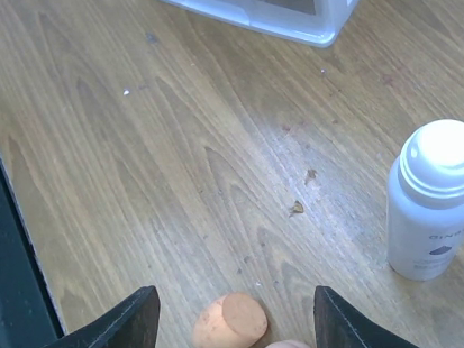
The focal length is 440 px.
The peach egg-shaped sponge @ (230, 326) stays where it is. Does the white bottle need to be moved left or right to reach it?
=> Left
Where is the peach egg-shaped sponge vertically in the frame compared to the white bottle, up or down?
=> Down
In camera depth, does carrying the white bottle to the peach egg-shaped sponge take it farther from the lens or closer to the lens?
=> Farther
